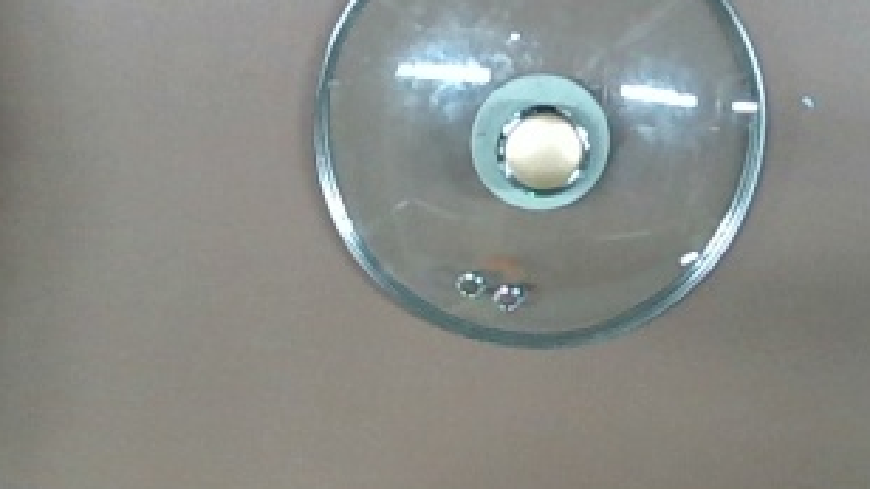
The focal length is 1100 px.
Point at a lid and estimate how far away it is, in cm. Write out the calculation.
Pixel: (543, 108)
Endpoints: (317, 125), (764, 125)
Apparent size = 764 - 317 = 447 px
True size ~ 24.0 cm
Distance = focal length * true size / apparent size = 1100 * 24.0 / 447 = 59.1 cm
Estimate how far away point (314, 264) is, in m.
0.608
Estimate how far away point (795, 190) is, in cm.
59.4
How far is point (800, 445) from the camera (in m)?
0.615
